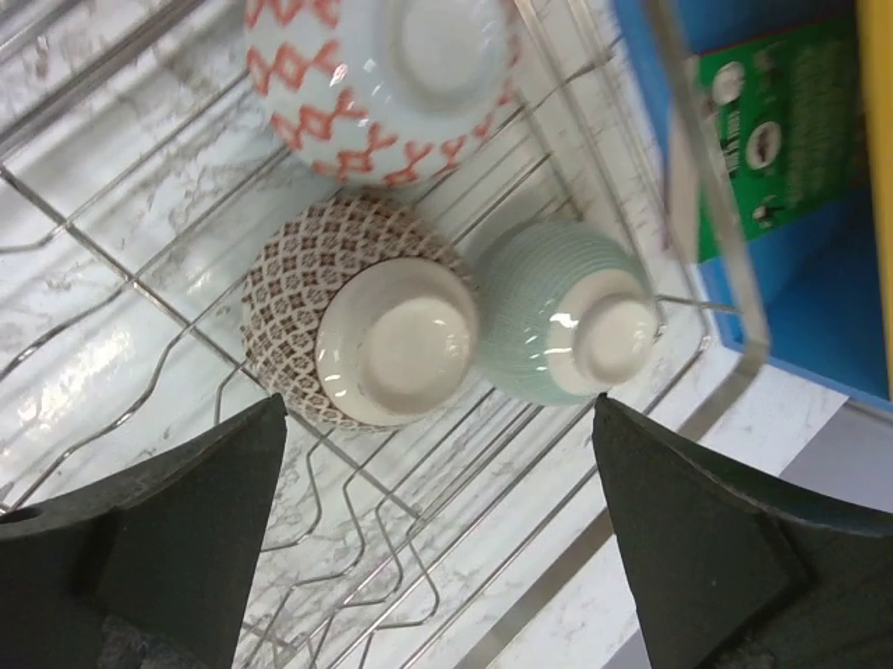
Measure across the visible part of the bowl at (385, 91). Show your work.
Actual size: about 10.1 cm
Edges: (258, 93), (512, 93)
Size in the image = 512 - 258 = 254 px
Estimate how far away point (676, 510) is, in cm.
9.7
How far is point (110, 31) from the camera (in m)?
0.212
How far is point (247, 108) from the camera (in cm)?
24.3
